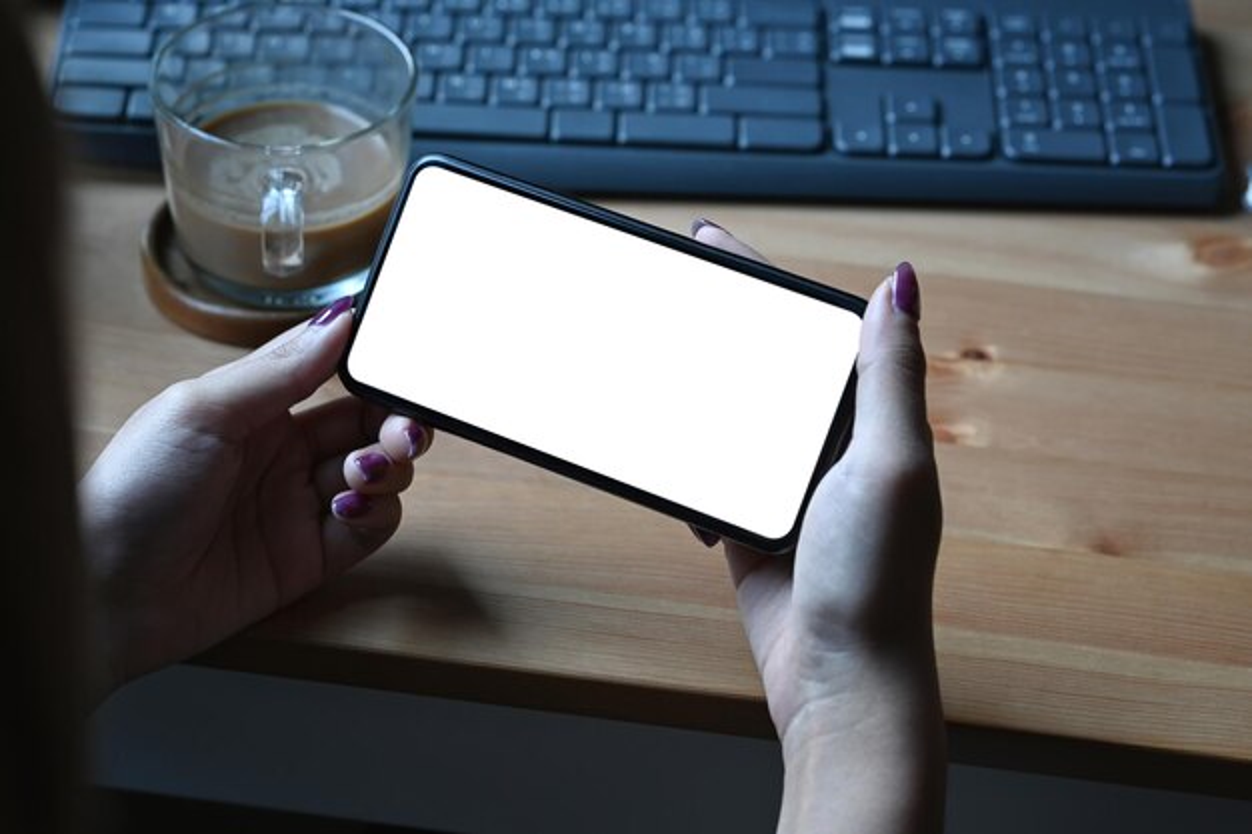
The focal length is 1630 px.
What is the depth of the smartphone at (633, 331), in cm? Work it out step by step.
Edge pixels: (372, 268), (848, 436)
Physical size across the view ~ 19.4 cm
Apparent size = sqrt((848 - 372)**2 + (436 - 268)**2) = 505 px
Distance from the camera = focal length * physical size / apparent size = 1630 * 19.4 / 505 = 62.6 cm
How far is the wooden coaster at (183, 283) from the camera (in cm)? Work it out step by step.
Edge pixels: (152, 215), (303, 321)
Physical size across the view ~ 8.2 cm
Apparent size = sqrt((303 - 152)**2 + (321 - 215)**2) = 184 px
Distance from the camera = focal length * physical size / apparent size = 1630 * 8.2 / 184 = 72.6 cm
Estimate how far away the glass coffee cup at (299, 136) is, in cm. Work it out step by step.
Edge pixels: (282, 2), (282, 308)
Physical size across the view ~ 13.6 cm
Apparent size = 308 - 2 = 306 px
Distance from the camera = focal length * physical size / apparent size = 1630 * 13.6 / 306 = 72.4 cm
